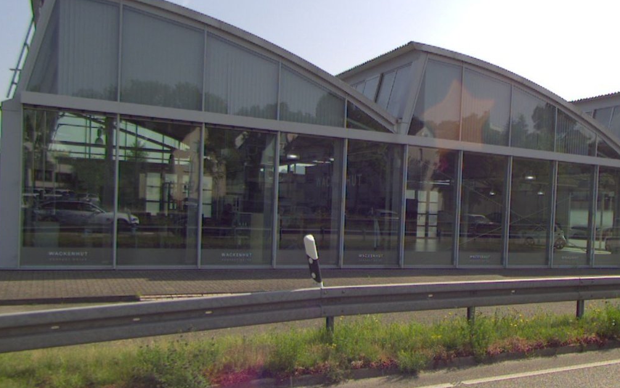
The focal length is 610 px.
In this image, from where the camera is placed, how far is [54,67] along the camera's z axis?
15.0 metres

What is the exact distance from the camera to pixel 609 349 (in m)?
7.26

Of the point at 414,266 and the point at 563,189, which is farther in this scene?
the point at 563,189

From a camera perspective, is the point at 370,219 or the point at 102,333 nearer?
the point at 102,333

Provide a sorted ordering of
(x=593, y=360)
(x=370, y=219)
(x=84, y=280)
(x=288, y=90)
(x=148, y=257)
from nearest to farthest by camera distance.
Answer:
(x=593, y=360) → (x=84, y=280) → (x=148, y=257) → (x=288, y=90) → (x=370, y=219)

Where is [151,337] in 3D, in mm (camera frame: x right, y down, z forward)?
(-1641, 1444, 6487)

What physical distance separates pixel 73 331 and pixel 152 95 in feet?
36.0

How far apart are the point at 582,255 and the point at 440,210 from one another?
22.1 m

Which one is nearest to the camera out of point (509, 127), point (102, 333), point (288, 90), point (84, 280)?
point (102, 333)

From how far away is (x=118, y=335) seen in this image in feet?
18.4

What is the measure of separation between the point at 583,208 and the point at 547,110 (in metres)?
3.75

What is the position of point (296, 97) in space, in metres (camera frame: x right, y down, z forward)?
(-0.32, -2.55, 17.10)

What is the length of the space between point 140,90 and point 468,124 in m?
9.93

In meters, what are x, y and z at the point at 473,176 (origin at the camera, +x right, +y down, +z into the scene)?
(8.69, -0.91, 31.61)

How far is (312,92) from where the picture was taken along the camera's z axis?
17373mm

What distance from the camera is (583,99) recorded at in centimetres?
2480

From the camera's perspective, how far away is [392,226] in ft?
60.0

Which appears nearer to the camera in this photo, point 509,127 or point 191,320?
point 191,320

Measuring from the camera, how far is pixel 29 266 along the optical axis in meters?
14.5

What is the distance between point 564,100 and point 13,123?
1671 cm

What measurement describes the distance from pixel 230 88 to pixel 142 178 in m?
20.4

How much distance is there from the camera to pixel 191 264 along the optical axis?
15935 mm

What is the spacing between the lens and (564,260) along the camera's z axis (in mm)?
20662
